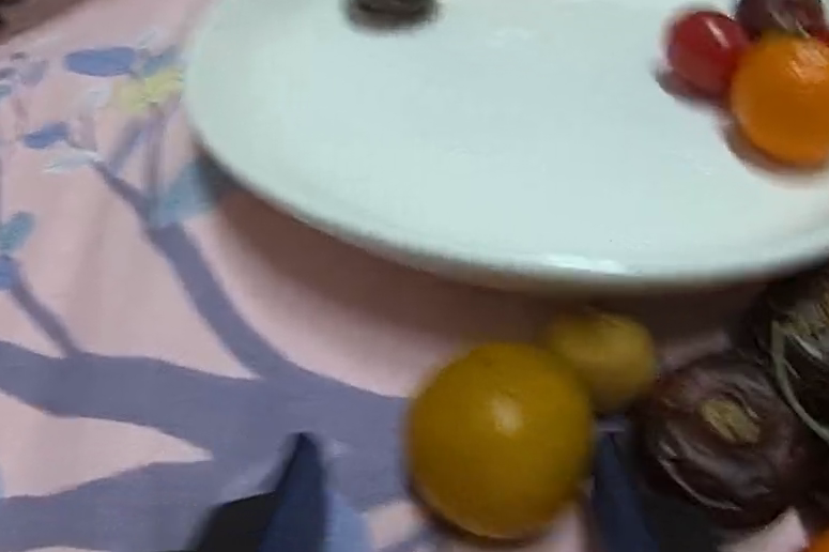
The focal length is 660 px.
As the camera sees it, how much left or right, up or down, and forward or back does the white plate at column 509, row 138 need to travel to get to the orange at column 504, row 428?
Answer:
left 0.9cm, down 6.9cm and back 9.0cm
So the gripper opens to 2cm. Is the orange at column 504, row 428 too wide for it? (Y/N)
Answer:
Y
